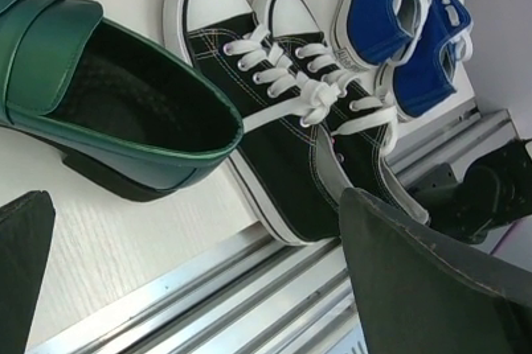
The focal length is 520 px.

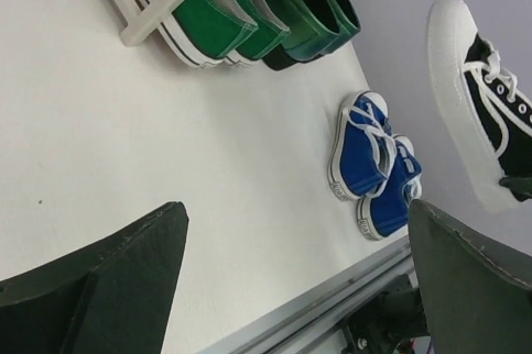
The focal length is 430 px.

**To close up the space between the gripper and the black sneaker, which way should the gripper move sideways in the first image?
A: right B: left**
A

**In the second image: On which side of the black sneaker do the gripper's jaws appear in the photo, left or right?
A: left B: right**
A

